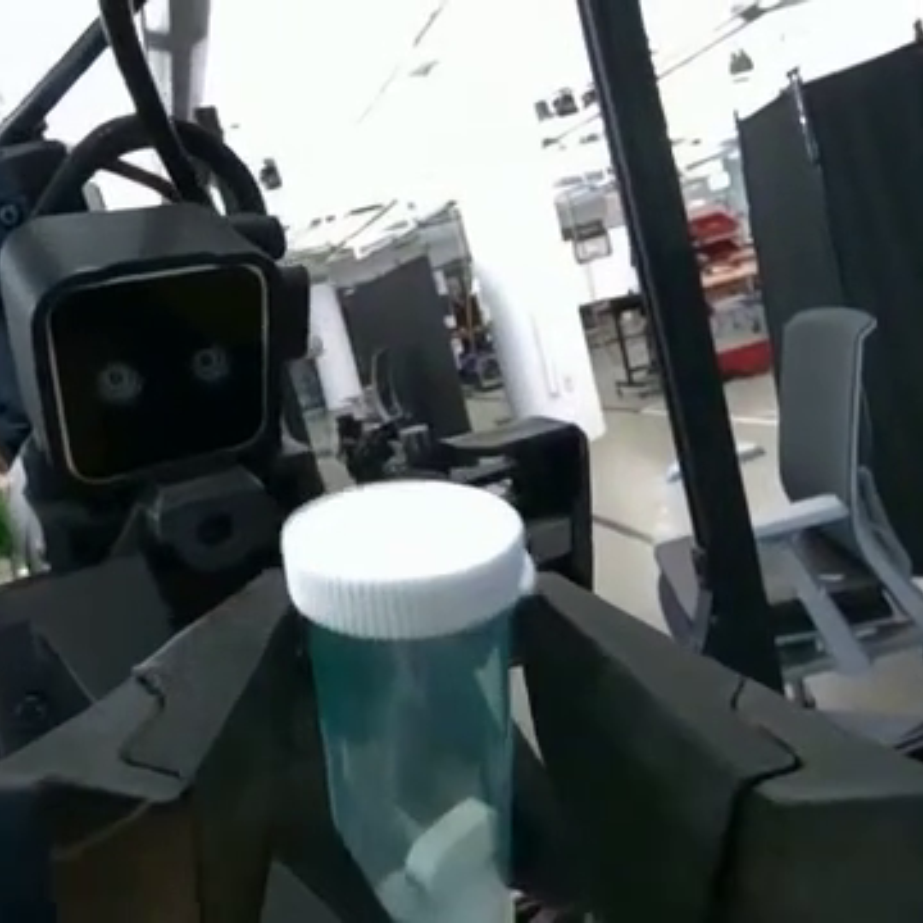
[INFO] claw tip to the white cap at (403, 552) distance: 20 millimetres.
